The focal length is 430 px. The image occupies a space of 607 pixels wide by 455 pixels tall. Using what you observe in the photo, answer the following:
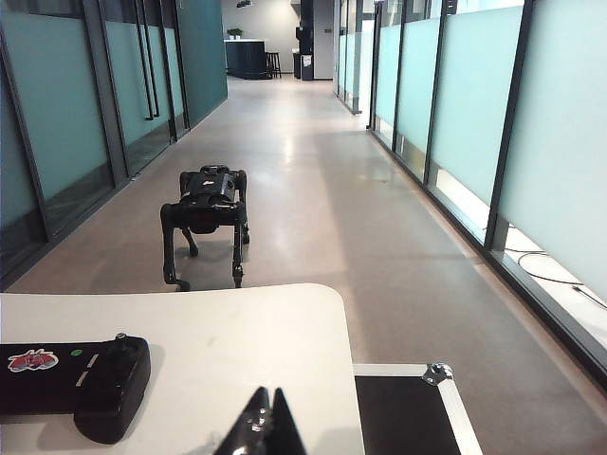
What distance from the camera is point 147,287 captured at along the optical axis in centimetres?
191.7

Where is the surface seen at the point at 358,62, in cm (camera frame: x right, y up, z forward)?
(61.3, 205.2, 540.7)

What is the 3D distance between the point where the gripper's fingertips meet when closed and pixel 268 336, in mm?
418

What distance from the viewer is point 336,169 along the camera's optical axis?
3.630 m

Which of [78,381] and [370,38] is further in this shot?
[370,38]

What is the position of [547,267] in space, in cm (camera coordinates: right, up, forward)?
(106.3, -18.6, 193.1)

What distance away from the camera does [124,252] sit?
2.227m

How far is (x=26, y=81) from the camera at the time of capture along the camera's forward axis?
2.076 meters

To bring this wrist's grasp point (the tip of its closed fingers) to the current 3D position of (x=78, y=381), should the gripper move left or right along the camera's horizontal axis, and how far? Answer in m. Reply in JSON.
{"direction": "left", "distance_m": 0.204}

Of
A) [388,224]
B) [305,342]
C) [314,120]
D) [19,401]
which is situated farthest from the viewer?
[314,120]

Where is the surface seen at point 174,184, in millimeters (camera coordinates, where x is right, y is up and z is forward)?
(-1015, 316, 3271)

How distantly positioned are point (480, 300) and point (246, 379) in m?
1.585

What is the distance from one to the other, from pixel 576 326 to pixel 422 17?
8.026 ft

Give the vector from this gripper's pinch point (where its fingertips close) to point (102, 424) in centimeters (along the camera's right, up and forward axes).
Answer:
(-16.3, -12.8, 26.6)

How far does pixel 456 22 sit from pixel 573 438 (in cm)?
220.9

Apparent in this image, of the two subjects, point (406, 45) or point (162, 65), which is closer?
point (406, 45)

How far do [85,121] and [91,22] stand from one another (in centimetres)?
65.0

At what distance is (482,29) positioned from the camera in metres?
2.189

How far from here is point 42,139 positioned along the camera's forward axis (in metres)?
2.217

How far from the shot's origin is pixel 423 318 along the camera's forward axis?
5.546ft

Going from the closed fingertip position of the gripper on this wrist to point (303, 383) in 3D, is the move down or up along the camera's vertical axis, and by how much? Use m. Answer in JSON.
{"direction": "down", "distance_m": 0.121}

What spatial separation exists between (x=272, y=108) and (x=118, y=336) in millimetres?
5948

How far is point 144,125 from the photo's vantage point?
12.080 ft

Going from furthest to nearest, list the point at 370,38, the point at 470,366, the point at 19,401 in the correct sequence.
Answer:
the point at 370,38, the point at 470,366, the point at 19,401

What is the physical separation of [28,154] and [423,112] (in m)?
2.458

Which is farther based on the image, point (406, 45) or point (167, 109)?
point (167, 109)

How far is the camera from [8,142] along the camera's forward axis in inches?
76.31
